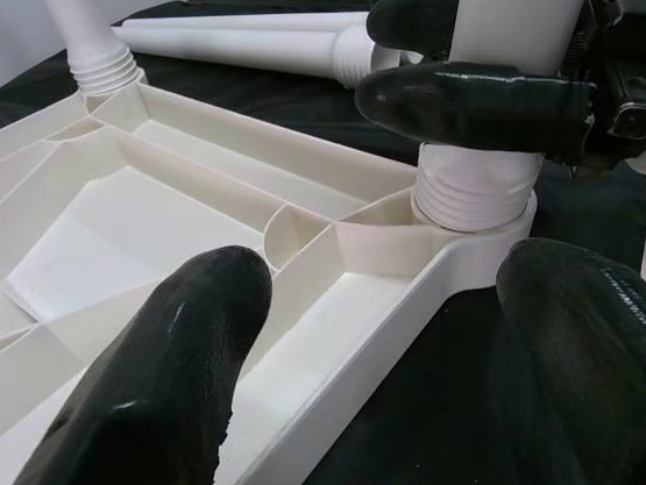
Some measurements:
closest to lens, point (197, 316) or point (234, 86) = Point (197, 316)
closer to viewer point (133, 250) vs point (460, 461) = Point (460, 461)
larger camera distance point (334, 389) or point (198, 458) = Point (334, 389)
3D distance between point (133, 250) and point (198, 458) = 215 mm
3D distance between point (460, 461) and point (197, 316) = 129 mm
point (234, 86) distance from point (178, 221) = 188 mm
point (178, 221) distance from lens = 273 mm
